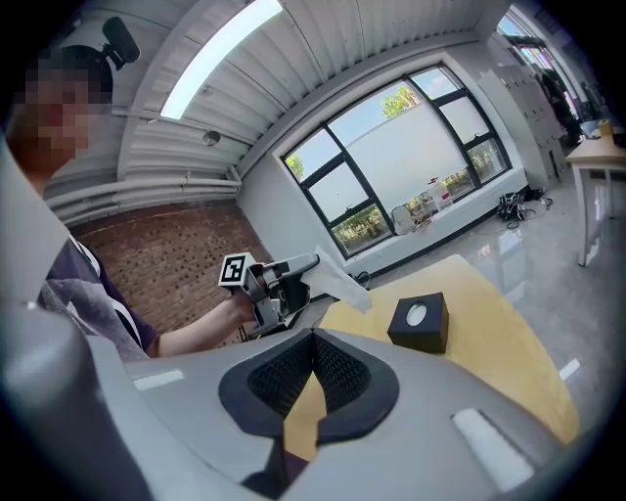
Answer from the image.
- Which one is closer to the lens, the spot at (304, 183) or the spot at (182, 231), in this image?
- the spot at (182, 231)
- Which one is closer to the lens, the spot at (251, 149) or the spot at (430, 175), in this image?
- the spot at (430, 175)
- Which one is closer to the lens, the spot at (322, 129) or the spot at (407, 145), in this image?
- the spot at (407, 145)
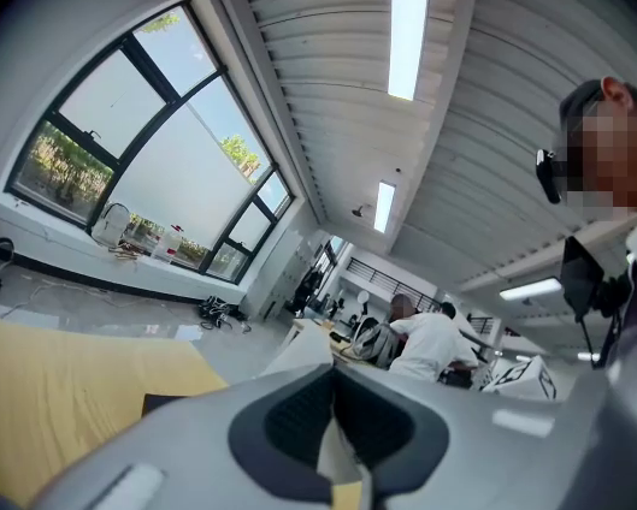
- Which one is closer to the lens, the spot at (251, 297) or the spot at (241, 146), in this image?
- the spot at (241, 146)
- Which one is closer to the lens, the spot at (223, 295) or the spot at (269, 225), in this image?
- the spot at (223, 295)
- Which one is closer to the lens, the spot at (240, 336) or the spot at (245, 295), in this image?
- the spot at (240, 336)
